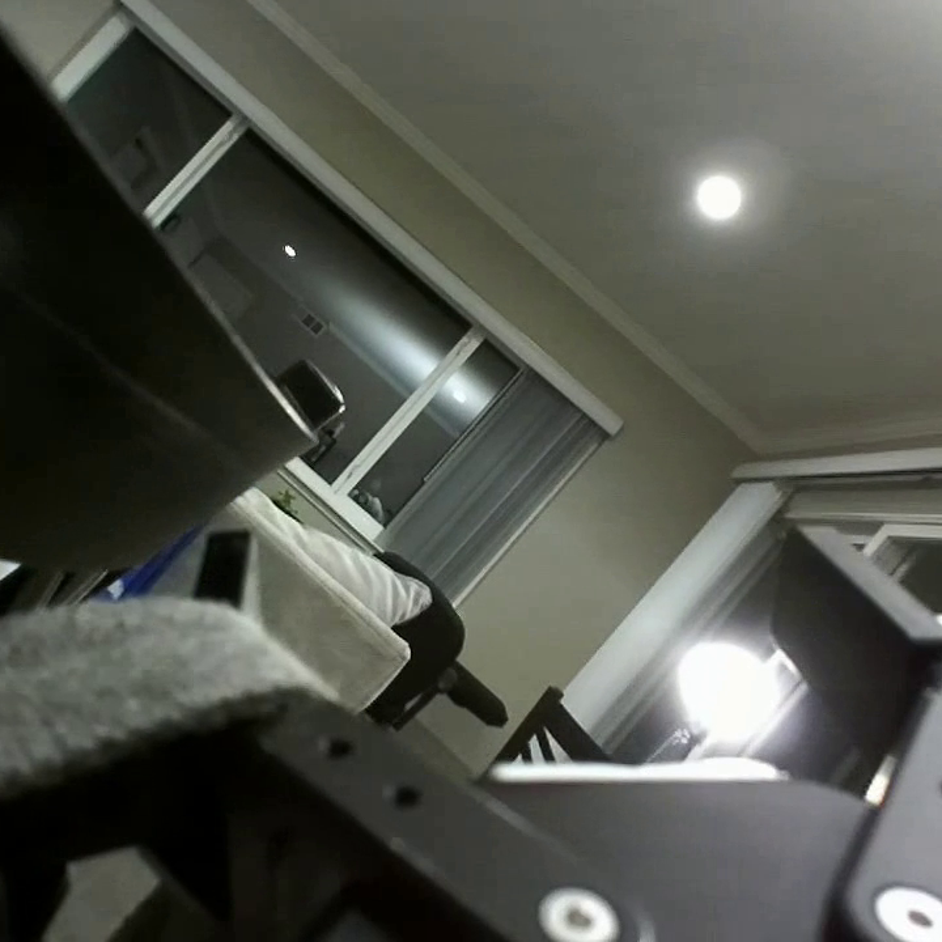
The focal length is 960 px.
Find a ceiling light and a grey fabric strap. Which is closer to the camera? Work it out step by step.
Ceiling light: pixel (726, 682), depth: about 152.4 cm
Grey fabric strap: pixel (46, 691), depth: about 10.1 cm
Comparison: 10.1 < 152.4
Answer: grey fabric strap
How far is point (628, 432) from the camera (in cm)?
448.5
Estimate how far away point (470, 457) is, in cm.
447.5
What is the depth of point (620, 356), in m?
4.53
